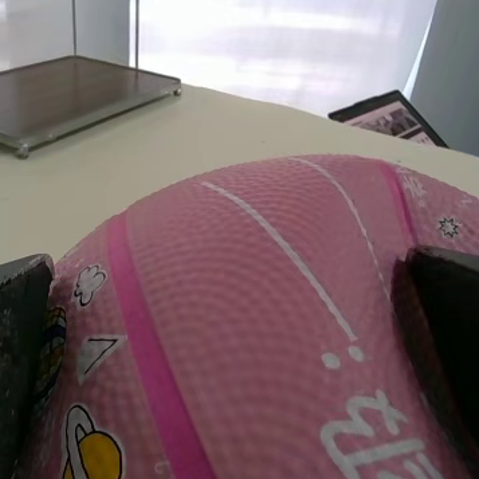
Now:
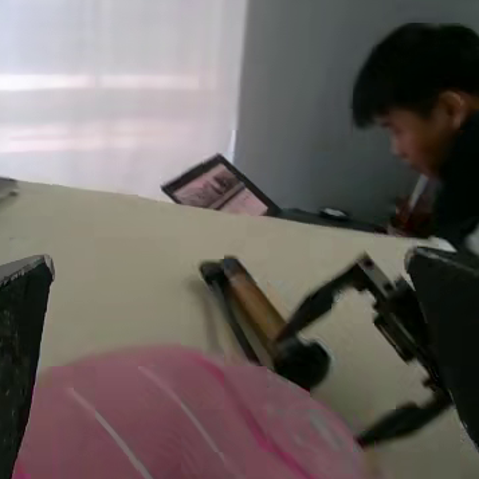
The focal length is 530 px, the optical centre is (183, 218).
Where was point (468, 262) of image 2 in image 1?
on the gripper
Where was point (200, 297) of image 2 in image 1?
hidden
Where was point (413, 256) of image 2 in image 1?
on the gripper
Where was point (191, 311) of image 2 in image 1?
hidden
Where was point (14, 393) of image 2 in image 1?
on the gripper
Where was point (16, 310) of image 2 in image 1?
on the gripper
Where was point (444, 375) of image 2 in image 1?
on the gripper
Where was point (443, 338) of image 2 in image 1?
on the gripper
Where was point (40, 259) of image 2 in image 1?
on the gripper
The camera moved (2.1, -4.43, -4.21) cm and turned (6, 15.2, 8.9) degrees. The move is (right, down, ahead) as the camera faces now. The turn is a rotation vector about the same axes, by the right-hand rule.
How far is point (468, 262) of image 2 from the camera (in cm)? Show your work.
In image 1: it moves with the camera, so can't triangulate
Estimated depth ≈ 8.6 cm
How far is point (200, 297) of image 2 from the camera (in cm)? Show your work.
In image 1: hidden, so can't triangulate
Estimated depth ≈ 52.5 cm
